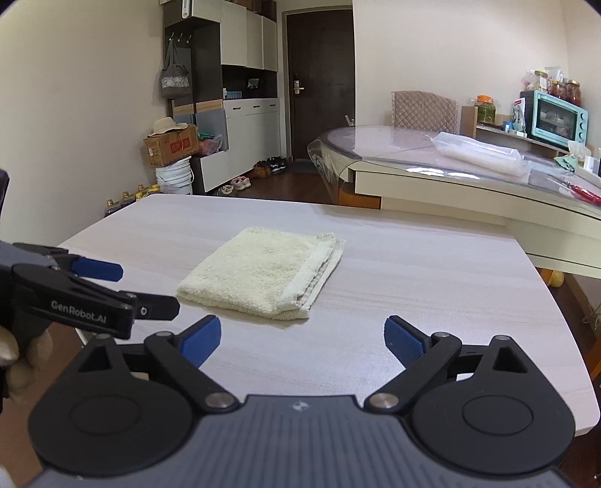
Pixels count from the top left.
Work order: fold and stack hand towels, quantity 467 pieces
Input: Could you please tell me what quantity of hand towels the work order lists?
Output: The work order lists 467 pieces.
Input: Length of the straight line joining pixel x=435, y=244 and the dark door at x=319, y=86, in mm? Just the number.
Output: 3269
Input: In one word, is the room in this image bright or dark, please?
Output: Bright
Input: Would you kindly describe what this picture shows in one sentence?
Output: A robot gripper with blue-tipped fingers faces a pale table with a folded cream towel on it, in a room with another table, cabinets and a dark door.
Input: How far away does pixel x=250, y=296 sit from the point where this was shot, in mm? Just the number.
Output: 246
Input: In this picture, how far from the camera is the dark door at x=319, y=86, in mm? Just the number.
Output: 2933
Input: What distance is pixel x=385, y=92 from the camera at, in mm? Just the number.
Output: 1533
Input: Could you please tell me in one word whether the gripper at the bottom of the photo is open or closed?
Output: Open
